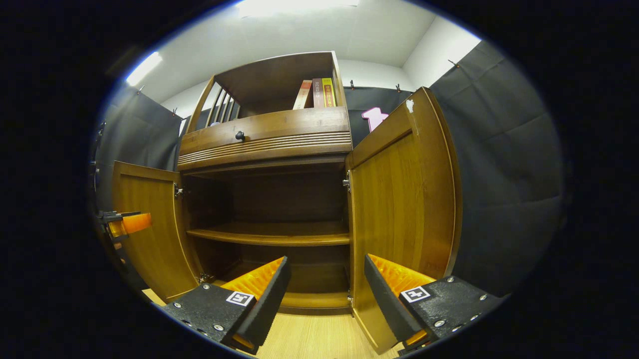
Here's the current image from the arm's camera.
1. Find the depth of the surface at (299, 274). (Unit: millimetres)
Roughly 674 mm from the viewpoint.
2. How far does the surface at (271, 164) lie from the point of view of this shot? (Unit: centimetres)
That's 39.8 cm.
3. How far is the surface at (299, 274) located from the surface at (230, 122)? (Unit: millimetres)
Around 798 mm.
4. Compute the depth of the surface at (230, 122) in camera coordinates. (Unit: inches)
About 16.2 in from the camera.
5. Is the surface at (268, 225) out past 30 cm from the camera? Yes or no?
Yes.
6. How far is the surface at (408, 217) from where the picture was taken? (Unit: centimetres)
About 14.6 cm from the camera.
